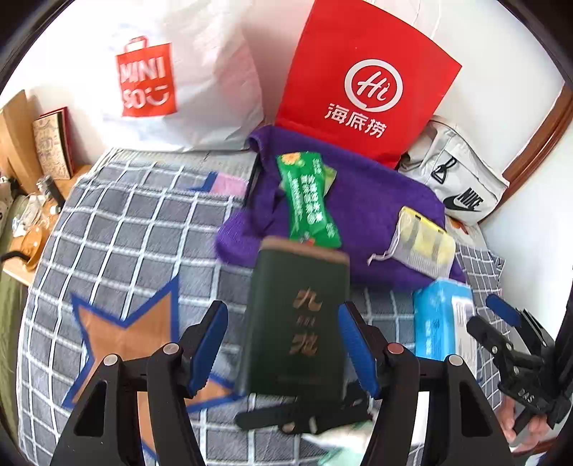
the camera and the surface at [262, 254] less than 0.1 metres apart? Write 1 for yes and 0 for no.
0

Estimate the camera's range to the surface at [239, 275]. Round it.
21 centimetres

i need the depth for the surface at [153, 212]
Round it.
22 centimetres

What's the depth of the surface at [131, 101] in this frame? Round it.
17 centimetres

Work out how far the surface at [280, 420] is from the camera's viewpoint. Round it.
16 centimetres

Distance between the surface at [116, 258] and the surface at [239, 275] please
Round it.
14 centimetres

